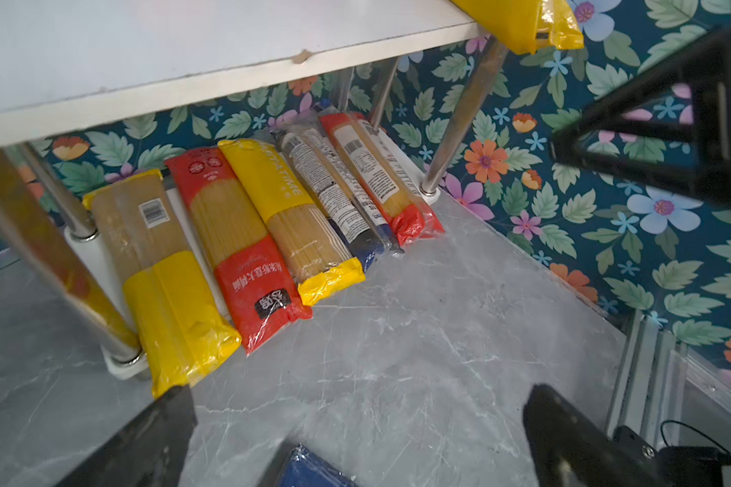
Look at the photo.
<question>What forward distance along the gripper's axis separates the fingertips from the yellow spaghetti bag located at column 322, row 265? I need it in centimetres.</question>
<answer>28.3 cm</answer>
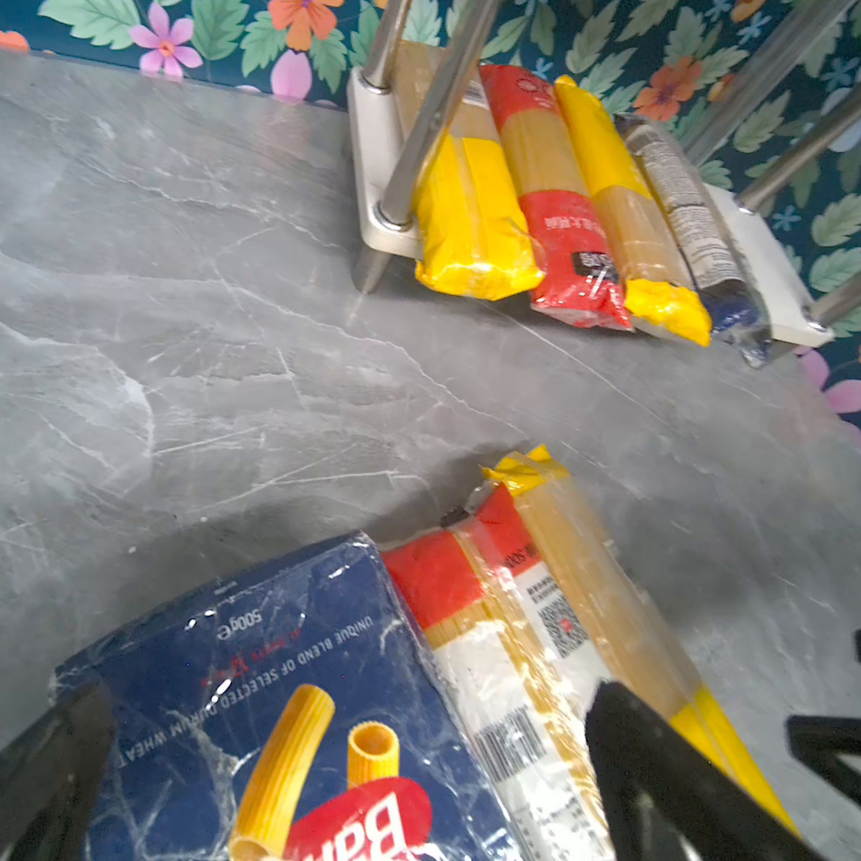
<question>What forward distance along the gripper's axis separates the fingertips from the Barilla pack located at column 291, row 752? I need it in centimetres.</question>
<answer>5.5 cm</answer>
